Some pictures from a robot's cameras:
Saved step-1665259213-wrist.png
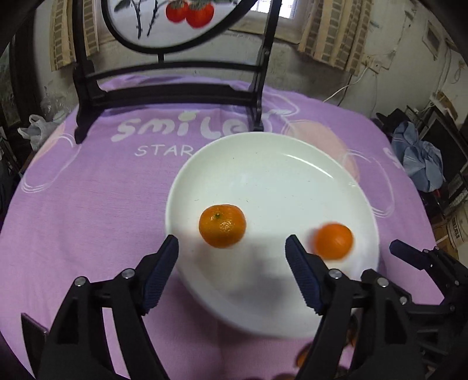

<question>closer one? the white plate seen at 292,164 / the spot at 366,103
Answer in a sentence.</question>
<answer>It's the white plate seen at 292,164.</answer>
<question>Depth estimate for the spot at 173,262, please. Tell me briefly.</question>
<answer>10.0 centimetres, roughly.</answer>
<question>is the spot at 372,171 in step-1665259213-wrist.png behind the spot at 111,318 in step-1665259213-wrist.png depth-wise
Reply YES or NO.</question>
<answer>YES</answer>
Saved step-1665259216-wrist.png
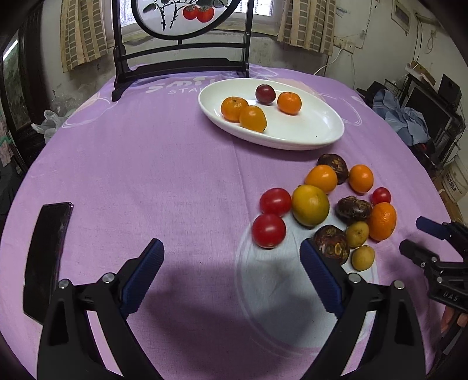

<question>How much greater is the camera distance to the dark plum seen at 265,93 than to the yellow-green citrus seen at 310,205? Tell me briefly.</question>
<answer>13.7 centimetres farther.</answer>
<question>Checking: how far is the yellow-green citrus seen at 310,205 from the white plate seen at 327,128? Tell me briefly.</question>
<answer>Best guess: 19.9 centimetres.</answer>
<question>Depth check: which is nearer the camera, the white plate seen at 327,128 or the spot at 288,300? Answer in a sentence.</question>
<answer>The closer one is the spot at 288,300.</answer>
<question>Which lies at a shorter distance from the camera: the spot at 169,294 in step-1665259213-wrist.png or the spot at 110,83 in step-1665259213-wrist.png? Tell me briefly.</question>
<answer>Looks like the spot at 169,294 in step-1665259213-wrist.png.</answer>
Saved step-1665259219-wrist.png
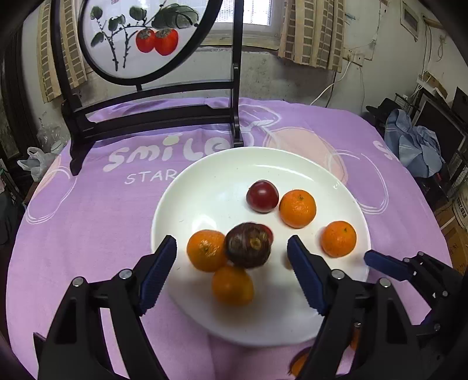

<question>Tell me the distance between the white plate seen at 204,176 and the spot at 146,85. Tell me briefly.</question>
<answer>About 83.5 centimetres, straight-line.</answer>
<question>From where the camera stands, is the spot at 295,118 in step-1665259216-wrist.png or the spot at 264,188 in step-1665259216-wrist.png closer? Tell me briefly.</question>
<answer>Should be the spot at 264,188 in step-1665259216-wrist.png.</answer>
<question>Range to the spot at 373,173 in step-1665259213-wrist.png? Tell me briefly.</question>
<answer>Around 27.0 centimetres.</answer>
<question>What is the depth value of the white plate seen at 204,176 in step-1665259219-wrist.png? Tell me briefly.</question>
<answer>Looks like 23.7 centimetres.</answer>
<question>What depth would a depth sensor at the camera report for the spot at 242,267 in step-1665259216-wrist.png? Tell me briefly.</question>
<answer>Approximately 14.1 centimetres.</answer>
